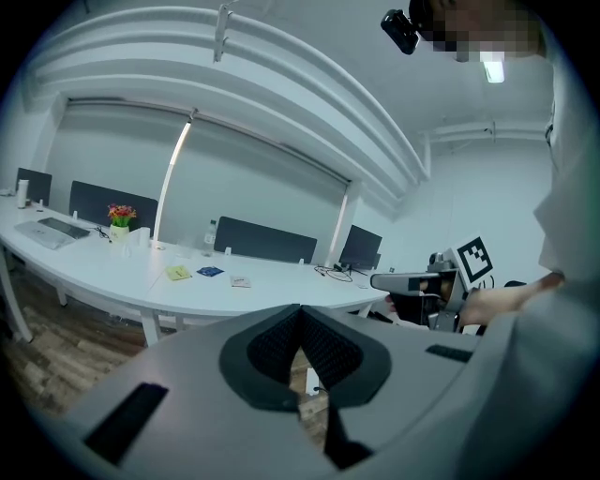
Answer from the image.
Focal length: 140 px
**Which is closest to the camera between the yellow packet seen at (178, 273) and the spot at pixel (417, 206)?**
Closer: the yellow packet seen at (178, 273)

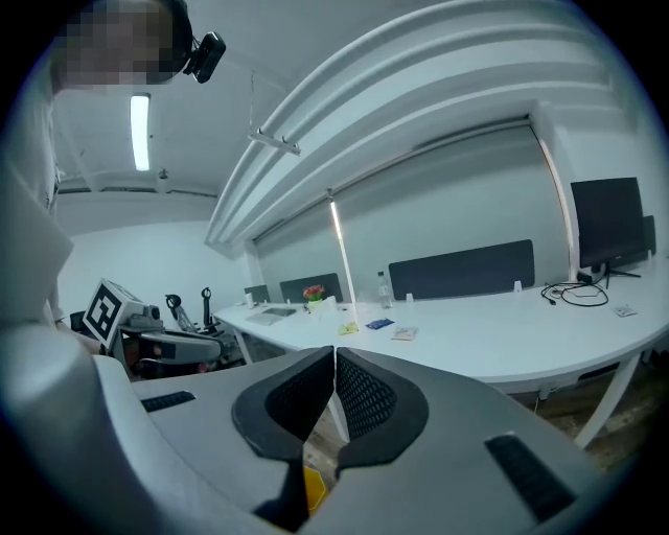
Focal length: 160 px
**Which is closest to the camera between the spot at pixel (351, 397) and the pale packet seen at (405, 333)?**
Closer: the spot at pixel (351, 397)

